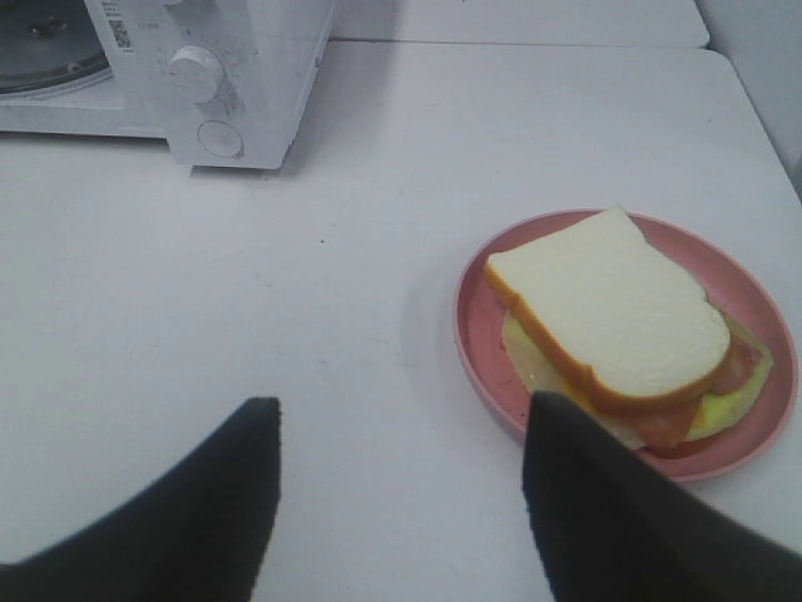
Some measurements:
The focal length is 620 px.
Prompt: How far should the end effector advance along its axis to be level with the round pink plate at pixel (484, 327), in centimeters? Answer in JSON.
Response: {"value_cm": 27.5}

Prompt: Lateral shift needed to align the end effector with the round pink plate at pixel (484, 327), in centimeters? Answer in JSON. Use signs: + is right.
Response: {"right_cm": 6.1}

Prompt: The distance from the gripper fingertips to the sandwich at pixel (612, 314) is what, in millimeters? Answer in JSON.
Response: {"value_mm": 273}

